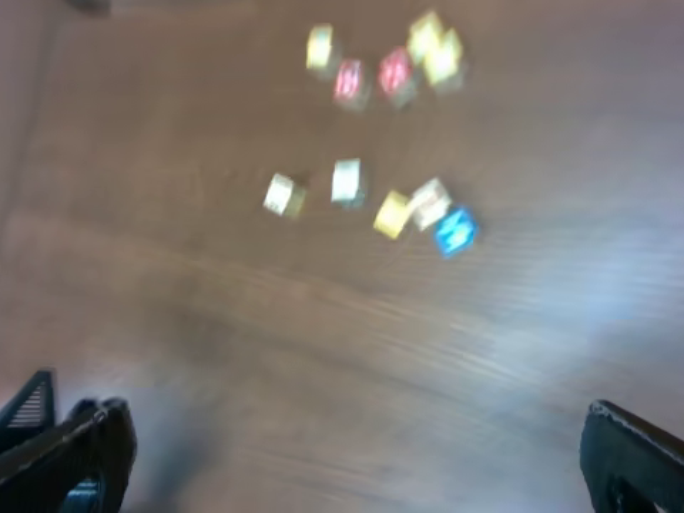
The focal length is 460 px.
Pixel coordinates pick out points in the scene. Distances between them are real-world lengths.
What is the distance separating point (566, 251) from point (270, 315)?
326 millimetres

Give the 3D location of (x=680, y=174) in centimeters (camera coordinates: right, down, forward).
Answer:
(27.5, -6.7, 36.4)

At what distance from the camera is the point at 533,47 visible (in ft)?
1.435

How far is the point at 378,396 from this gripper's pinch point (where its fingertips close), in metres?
0.388

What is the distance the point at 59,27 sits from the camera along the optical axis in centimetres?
89.2

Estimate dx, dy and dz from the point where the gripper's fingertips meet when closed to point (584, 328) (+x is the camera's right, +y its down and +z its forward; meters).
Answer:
(0.203, 0.026, 0.288)

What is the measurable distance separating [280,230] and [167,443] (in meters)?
0.315

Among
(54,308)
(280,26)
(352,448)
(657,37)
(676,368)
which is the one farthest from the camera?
(54,308)

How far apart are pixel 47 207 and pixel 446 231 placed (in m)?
0.730

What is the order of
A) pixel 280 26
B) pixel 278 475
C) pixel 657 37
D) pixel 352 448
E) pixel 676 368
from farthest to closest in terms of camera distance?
pixel 280 26 > pixel 278 475 > pixel 352 448 > pixel 657 37 > pixel 676 368

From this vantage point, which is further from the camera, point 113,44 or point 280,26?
point 113,44

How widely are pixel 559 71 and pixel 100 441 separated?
0.466 meters

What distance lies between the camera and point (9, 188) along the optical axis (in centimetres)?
90.0

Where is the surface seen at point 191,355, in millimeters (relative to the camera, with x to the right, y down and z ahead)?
(-192, 127, 599)

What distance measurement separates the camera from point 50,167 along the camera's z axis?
0.831m

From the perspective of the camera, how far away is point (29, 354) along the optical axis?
781 millimetres

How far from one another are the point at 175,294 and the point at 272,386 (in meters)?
0.201

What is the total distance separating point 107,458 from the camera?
8.7 cm

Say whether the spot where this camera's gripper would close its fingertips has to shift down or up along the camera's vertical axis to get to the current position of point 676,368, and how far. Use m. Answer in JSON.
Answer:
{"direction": "down", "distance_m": 0.052}

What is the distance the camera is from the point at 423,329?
0.452m

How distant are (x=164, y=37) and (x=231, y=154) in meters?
0.267

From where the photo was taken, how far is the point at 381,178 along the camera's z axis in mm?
499

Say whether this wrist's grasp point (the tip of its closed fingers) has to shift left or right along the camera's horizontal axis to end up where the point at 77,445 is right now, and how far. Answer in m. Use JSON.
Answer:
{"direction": "left", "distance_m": 0.046}

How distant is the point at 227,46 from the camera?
64.9 cm

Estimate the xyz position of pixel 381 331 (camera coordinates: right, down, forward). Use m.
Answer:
(0.041, 0.077, 0.474)

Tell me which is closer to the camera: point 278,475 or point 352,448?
point 352,448

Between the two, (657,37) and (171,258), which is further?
(171,258)
